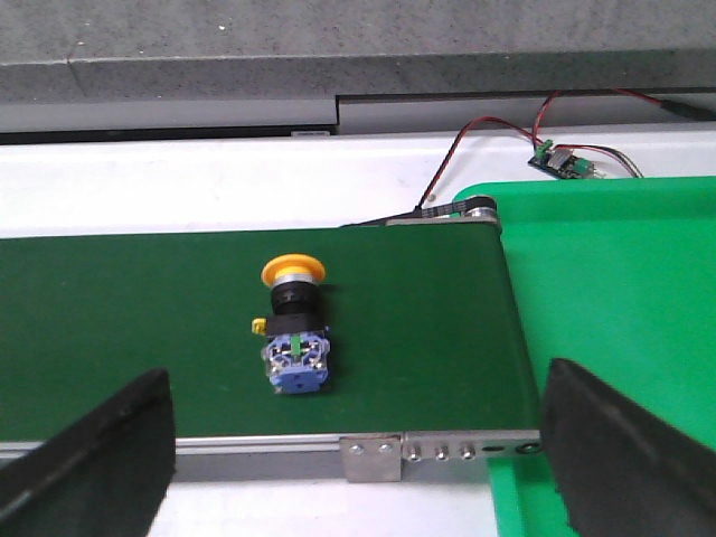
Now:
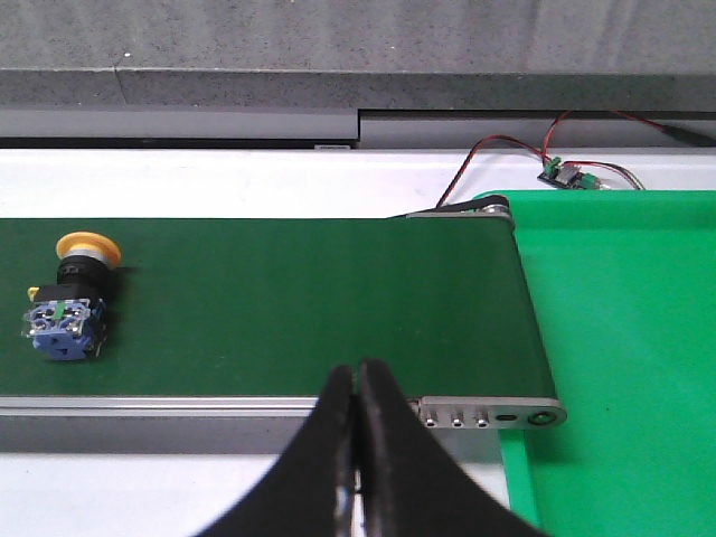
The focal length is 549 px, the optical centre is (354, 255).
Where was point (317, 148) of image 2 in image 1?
[294, 135]
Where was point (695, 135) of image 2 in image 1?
[694, 109]
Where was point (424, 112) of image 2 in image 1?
[406, 94]
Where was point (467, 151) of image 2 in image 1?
[453, 134]
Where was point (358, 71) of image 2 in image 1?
[332, 54]
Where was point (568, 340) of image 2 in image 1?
[560, 347]
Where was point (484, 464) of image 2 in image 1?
[474, 486]
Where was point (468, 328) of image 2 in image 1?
[452, 351]
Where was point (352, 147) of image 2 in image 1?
[332, 132]
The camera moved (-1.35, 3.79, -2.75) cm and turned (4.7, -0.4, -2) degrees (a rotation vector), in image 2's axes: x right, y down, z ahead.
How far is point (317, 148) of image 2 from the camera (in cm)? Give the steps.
Same point in image 1: (294, 135)
Lens distortion: small
With the camera's turn undone = (294, 135) rotated by (-4.7, 0.4, 2) degrees = (302, 180)
Shift in y = 180 − 148 = 32 px
Pixels from centre = 180 − 255 = -75 px
Depth = (focal length × move down − pixels from centre × move ahead) / shift = (549 × 3.79 − (-75) × (-2.75)) / 32 = (2080.71 − 206.25) / 32 = 1874.46 / 32 = 58.6 cm
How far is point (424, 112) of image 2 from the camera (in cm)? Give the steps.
Same point in image 1: (406, 94)
Lens distortion: small
With the camera's turn undone = (406, 94) rotated by (-4.7, 0.4, 2) degrees = (413, 144)
Shift in y = 144 − 112 = 32 px
Pixels from centre = 144 − 255 = -111 px
Depth = (focal length × move down − pixels from centre × move ahead) / shift = (549 × 3.79 − (-111) × (-2.75)) / 32 = (2080.71 − 305.25) / 32 = 1775.46 / 32 = 55.5 cm
